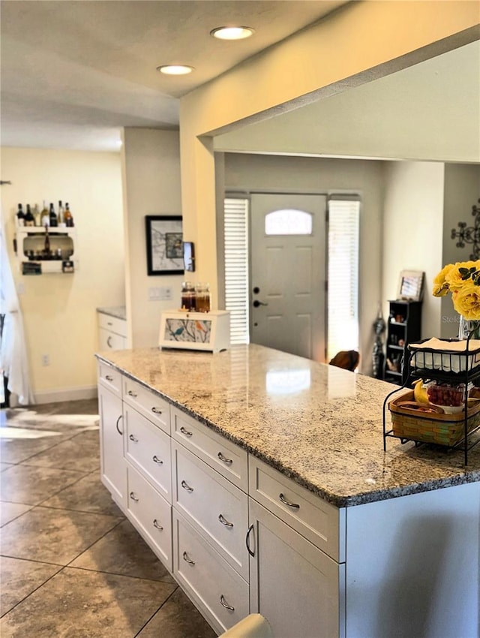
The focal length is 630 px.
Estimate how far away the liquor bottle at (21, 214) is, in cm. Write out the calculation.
Opposite edges: (20, 203), (20, 226)
Physical size: about 21.5 cm
Apparent size = 226 - 203 = 23 px
Distance = focal length * physical size / apparent size = 630 * 21.5 / 23 = 588.9 cm
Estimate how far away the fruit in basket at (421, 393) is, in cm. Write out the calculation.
Opposite edges: (420, 379), (423, 404)
Physical size: about 7.7 cm
Apparent size = sqrt((423 - 420)^2 + (404 - 379)^2) = 25 px
Distance = focal length * physical size / apparent size = 630 * 7.7 / 25 = 194.0 cm
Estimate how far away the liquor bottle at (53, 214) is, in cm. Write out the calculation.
Opposite edges: (52, 203), (53, 227)
Physical size: about 22.6 cm
Apparent size = sqrt((53 - 52)^2 + (227 - 203)^2) = 24 px
Distance = focal length * physical size / apparent size = 630 * 22.6 / 24 = 593.2 cm
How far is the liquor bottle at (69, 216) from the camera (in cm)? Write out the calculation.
Opposite edges: (66, 202), (69, 227)
Physical size: about 23.9 cm
Apparent size = sqrt((69 - 66)^2 + (227 - 202)^2) = 25 px
Distance = focal length * physical size / apparent size = 630 * 23.9 / 25 = 602.3 cm
